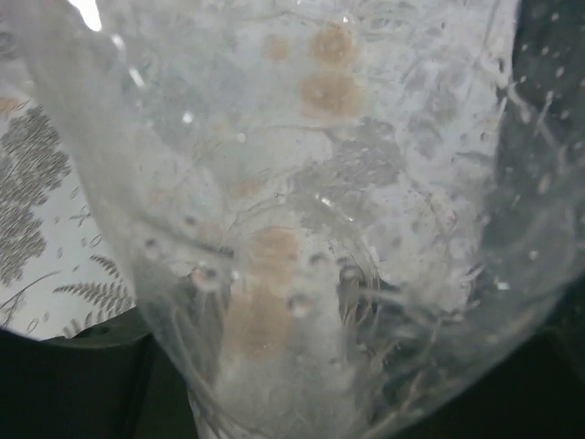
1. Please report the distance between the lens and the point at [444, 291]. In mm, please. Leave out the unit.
201
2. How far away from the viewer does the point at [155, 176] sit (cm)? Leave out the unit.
22.0
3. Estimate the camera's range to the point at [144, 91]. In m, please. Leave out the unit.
0.236
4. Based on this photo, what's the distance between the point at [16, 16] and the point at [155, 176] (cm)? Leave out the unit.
17.3
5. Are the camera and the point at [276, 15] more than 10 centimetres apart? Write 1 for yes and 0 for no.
1
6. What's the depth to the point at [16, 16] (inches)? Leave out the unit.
10.2
